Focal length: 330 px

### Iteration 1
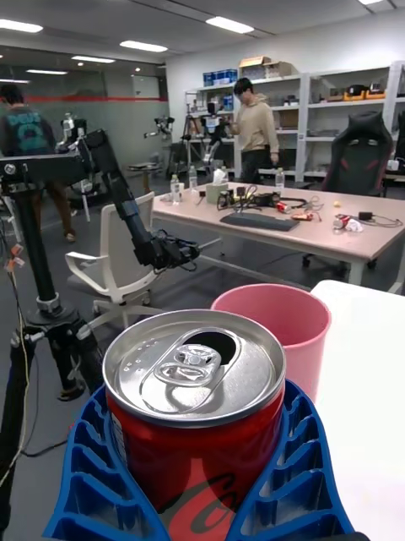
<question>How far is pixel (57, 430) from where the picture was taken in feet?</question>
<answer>5.2</answer>
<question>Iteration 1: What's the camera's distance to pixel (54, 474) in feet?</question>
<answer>4.5</answer>

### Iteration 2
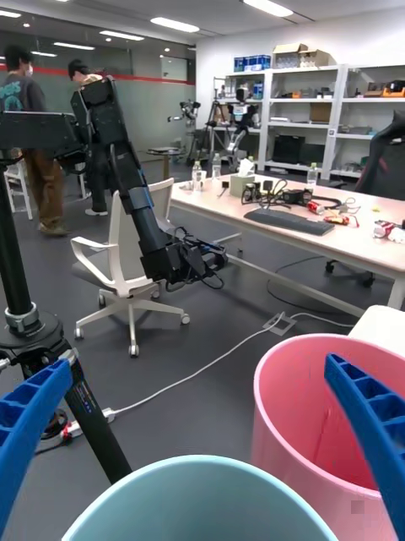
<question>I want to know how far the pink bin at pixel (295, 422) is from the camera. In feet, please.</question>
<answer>1.2</answer>
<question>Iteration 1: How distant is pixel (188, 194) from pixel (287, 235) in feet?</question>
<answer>4.0</answer>

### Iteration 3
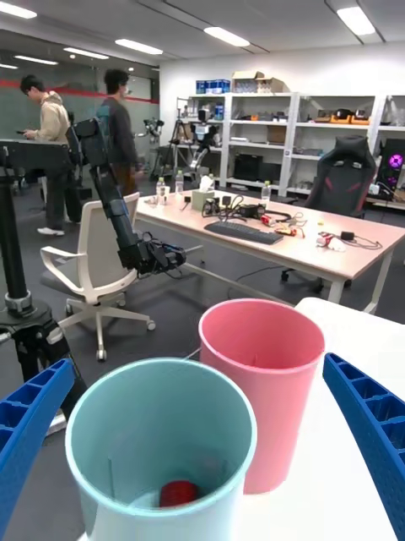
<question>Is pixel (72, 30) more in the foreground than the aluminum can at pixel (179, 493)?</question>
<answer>No</answer>
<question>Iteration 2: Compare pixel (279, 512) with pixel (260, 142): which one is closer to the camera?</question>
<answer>pixel (279, 512)</answer>
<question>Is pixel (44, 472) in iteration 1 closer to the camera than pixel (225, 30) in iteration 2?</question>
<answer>Yes</answer>

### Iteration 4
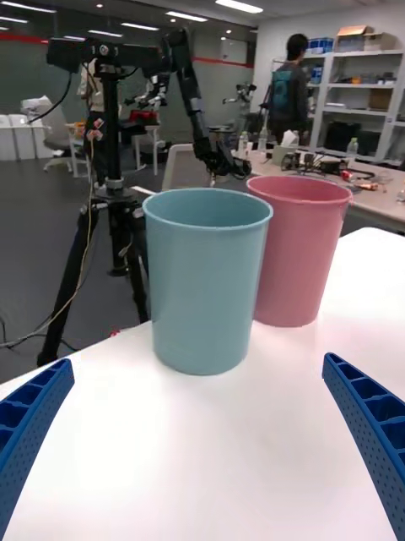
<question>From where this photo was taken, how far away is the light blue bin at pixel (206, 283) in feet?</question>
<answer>1.3</answer>
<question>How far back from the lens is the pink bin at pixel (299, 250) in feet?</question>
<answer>1.6</answer>
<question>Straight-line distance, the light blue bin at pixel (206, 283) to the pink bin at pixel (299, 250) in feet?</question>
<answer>0.6</answer>
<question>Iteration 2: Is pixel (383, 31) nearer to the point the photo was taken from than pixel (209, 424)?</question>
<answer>No</answer>
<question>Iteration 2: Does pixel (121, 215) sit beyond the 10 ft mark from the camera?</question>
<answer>No</answer>
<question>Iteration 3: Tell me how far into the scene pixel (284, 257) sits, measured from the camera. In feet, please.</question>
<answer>5.2</answer>
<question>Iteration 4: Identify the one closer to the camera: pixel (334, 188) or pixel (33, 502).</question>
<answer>pixel (33, 502)</answer>
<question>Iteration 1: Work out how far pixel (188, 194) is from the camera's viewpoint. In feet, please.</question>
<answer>8.8</answer>
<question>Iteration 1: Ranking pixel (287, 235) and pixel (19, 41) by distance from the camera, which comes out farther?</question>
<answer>pixel (19, 41)</answer>
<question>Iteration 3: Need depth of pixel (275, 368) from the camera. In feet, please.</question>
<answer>1.7</answer>
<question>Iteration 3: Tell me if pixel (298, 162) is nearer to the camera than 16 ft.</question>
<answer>No</answer>
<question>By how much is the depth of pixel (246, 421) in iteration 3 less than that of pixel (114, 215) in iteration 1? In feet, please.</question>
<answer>4.8</answer>
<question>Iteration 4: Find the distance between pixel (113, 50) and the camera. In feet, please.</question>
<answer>2.1</answer>
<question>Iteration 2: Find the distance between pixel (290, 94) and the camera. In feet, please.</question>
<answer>21.2</answer>
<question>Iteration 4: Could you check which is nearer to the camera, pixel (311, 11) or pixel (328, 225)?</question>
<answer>pixel (328, 225)</answer>
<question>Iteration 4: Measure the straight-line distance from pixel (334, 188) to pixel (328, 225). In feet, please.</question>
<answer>0.4</answer>
